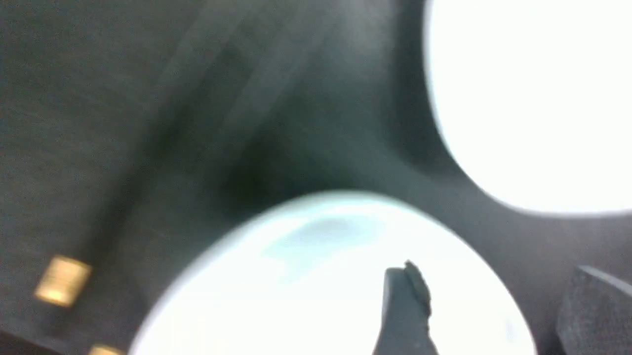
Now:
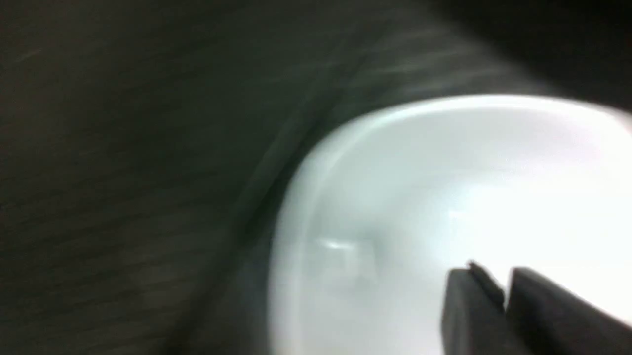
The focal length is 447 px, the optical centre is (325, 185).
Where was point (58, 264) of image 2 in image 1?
out of view
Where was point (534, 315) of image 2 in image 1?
on the gripper
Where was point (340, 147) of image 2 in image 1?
out of view
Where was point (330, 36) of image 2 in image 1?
out of view
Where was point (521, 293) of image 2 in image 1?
on the gripper
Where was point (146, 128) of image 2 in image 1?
out of view
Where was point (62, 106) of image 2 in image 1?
out of view
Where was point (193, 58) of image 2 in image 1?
out of view
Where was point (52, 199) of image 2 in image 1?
out of view
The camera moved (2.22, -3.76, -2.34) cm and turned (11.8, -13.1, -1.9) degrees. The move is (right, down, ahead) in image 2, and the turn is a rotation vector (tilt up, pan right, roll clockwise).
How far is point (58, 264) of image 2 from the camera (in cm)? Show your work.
In image 1: out of view, so can't triangulate
Depth ≈ 20.6 cm
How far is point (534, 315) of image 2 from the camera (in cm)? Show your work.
In image 1: it moves with the camera, so can't triangulate
Depth ≈ 9.2 cm
